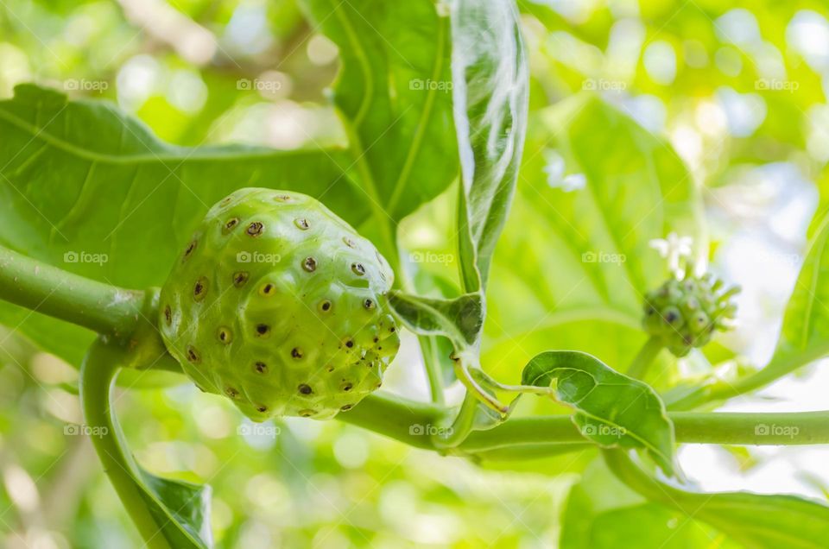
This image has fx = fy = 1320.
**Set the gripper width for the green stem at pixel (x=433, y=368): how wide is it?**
0.4 cm

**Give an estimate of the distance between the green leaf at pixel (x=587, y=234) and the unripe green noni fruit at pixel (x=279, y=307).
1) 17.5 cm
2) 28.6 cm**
1

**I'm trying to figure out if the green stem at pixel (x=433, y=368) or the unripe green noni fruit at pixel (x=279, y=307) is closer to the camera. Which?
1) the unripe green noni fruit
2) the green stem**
1

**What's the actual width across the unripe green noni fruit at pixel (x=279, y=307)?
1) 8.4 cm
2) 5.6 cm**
2

